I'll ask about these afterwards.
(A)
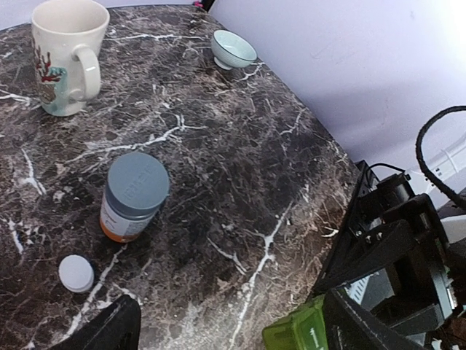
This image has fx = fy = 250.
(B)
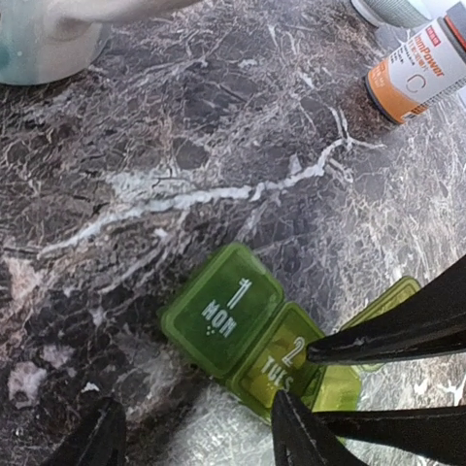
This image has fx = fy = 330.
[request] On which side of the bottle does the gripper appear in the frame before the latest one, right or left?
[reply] right
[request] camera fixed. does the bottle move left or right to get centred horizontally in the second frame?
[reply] left
